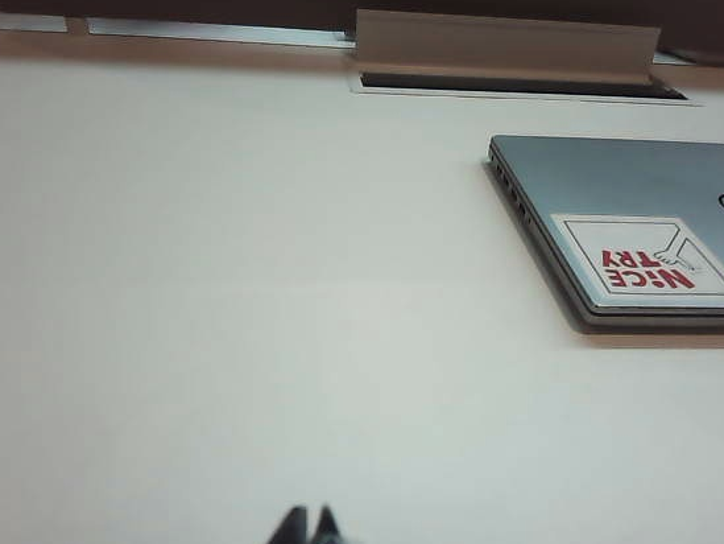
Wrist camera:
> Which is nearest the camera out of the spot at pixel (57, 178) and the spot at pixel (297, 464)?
spot at pixel (297, 464)
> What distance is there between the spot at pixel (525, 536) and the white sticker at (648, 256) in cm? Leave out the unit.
20.4
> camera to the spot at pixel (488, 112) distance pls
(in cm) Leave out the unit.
59.6
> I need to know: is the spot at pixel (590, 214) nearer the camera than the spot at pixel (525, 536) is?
no
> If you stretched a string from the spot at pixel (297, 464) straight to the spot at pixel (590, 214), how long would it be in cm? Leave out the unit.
26.0
